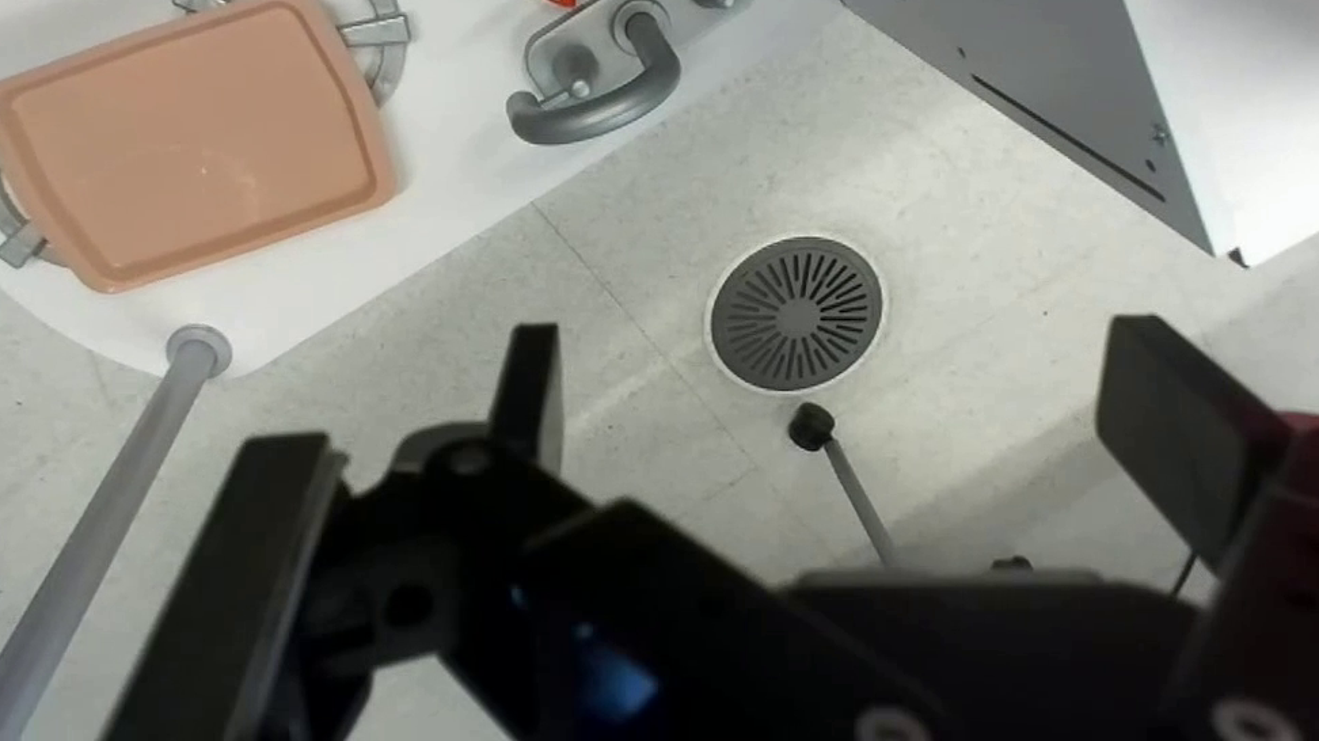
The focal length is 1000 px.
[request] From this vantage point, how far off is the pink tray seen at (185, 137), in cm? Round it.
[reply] 62 cm
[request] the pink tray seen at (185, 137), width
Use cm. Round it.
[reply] 15 cm
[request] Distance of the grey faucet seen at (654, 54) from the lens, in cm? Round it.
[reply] 56 cm
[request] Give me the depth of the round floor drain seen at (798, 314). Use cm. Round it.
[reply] 124 cm
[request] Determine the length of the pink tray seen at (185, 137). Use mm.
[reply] 228 mm
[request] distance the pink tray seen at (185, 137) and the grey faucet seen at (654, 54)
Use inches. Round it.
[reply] 12 in
